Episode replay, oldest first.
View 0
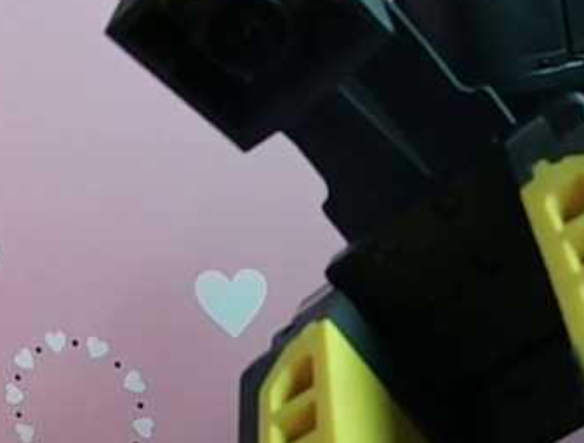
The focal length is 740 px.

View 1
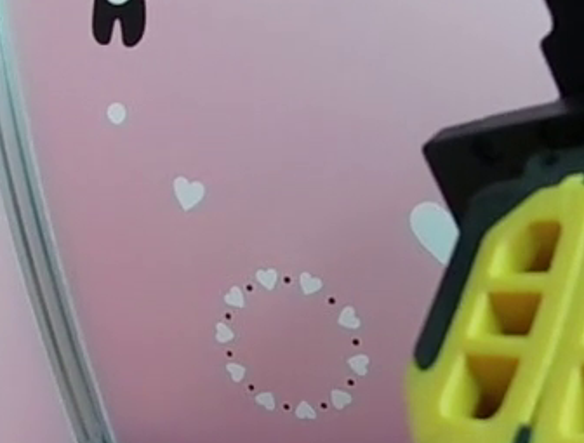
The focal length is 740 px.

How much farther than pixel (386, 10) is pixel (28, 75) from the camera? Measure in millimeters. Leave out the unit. 173
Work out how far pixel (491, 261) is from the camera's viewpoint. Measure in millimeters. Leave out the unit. 112
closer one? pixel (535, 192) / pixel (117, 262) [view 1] pixel (535, 192)
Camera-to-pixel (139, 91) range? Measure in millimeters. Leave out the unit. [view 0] 653
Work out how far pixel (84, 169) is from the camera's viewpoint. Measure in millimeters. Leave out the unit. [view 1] 791
